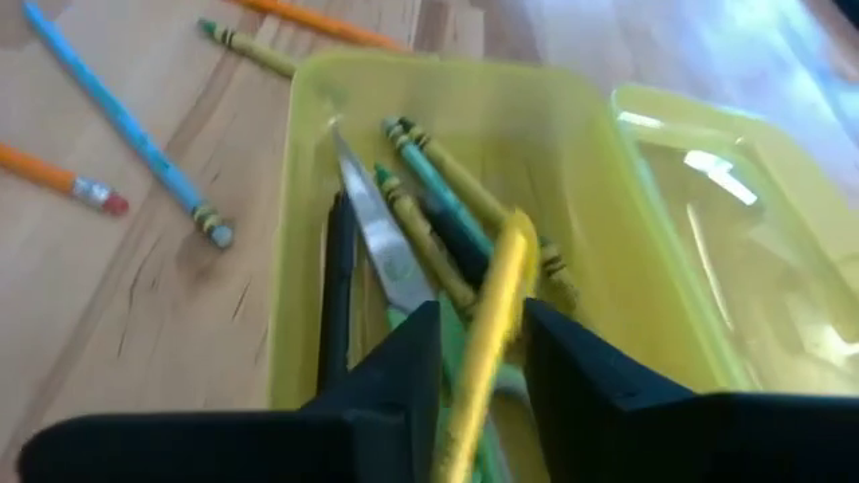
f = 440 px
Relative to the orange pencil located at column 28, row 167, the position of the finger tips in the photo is lower.
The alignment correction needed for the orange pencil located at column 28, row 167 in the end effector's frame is 17.3 centimeters left and 2.4 centimeters up.
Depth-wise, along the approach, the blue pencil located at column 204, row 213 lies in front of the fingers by 7.2 centimeters.
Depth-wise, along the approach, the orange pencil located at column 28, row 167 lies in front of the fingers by 7.6 centimeters.
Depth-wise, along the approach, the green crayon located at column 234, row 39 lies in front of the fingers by 16.3 centimeters.
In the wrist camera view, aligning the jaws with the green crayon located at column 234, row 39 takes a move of 12.1 centimeters left and 7.7 centimeters up.
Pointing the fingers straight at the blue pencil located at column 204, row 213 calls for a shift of 10.4 centimeters left and 0.5 centimeters up.
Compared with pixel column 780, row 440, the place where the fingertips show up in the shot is higher.
